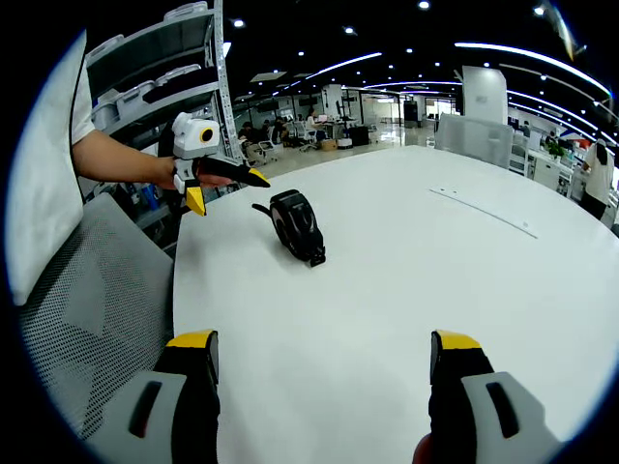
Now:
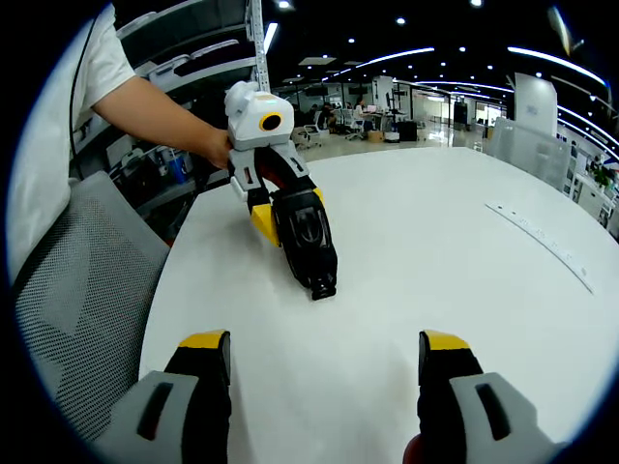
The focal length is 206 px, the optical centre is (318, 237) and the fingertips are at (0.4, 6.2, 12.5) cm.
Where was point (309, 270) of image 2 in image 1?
[305, 247]
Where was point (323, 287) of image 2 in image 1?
[317, 256]
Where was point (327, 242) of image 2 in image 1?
[314, 227]
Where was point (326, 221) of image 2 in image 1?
[312, 212]
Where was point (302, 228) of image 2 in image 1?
[298, 217]
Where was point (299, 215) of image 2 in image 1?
[296, 207]
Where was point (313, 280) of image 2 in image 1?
[309, 253]
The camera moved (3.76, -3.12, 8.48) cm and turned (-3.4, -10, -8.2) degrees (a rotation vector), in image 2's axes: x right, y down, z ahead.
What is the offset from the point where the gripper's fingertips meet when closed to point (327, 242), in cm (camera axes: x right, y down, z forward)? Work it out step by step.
Match in image 1: (314, 227)
Lens distortion: small
With the camera's turn undone = (314, 227) rotated by (3.4, 10, 8.2) degrees = (353, 217)
Shift in x = 353 - 327 = 26 px
Pixels from centre = 353 - 318 = 35 px
Depth = (focal length * move right - pixels from centre * move ahead) / shift = (206 * 3.76 - 35 * 8.48) / 26 = (774.56 - 296.8) / 26 = 477.76 / 26 = 18.4 cm
Right of the camera = (x - centre x) * depth / focal length = (327 - 318) * 18.4 / 206 = 0.8 cm
Down from the camera = (y - centre y) * depth / focal length = (242 - 237) * 18.4 / 206 = 0.4 cm
From the fingertips = (right, down, depth) - fingertips = (0.8, 0.4, 18.4) - (0.4, 6.2, 12.5) = (0.4, -5.8, 5.9) cm
Between the fingers? no
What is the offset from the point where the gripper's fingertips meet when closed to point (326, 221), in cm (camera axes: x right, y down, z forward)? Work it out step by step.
Match in image 1: (312, 212)
Lens distortion: small
With the camera's turn undone = (312, 212) rotated by (3.4, 10, 8.2) degrees = (353, 201)
Shift in x = 353 - 326 = 27 px
Pixels from centre = 353 - 318 = 35 px
Depth = (focal length * move right - pixels from centre * move ahead) / shift = (206 * 3.76 - 35 * 8.48) / 27 = (774.56 - 296.8) / 27 = 477.76 / 27 = 17.7 cm
Right of the camera = (x - centre x) * depth / focal length = (326 - 318) * 17.7 / 206 = 0.7 cm
Down from the camera = (y - centre y) * depth / focal length = (221 - 237) * 17.7 / 206 = -1.4 cm
From the fingertips = (right, down, depth) - fingertips = (0.7, -1.4, 17.7) - (0.4, 6.2, 12.5) = (0.3, -7.6, 5.2) cm
Between the fingers? no
